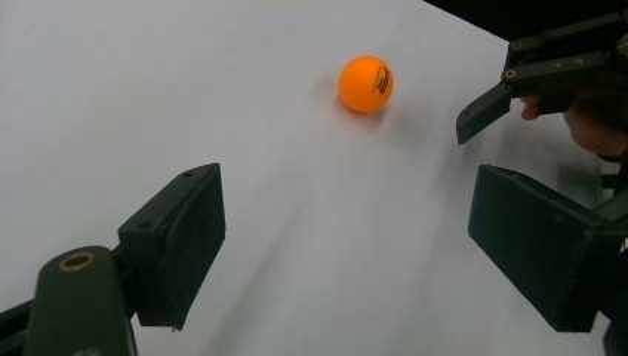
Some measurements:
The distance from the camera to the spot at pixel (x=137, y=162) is 185 mm.
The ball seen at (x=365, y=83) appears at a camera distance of 218 mm.
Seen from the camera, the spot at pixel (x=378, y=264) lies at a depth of 186 mm.
